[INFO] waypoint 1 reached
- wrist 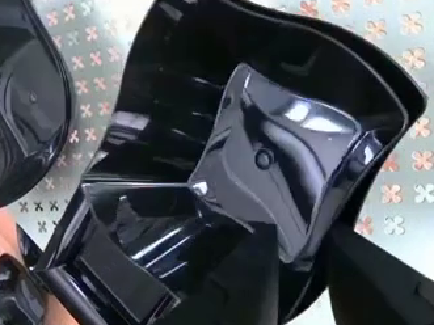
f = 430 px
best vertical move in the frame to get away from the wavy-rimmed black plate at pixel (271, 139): down
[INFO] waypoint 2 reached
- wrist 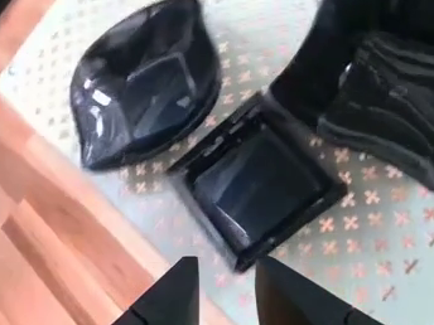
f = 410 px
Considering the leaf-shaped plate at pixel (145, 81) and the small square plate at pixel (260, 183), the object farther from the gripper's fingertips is the leaf-shaped plate.
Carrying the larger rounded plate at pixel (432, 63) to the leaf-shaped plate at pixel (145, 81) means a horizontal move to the left in the frame.
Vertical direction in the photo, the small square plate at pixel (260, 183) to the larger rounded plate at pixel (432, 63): up.
